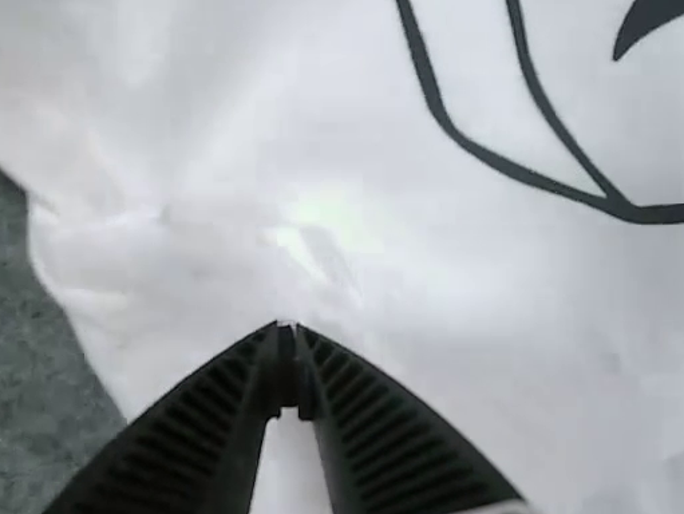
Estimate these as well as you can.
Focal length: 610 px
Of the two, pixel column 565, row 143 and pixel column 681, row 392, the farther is pixel column 681, row 392.
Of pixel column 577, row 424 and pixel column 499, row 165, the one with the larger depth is pixel column 577, row 424.
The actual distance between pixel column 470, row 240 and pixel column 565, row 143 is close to 2.8 cm.
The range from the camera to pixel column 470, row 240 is 13.5 cm.
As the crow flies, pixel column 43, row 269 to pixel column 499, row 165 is 10.2 cm.
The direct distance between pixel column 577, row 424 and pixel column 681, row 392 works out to 2.6 cm.
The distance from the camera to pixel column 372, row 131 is 12.5 cm.
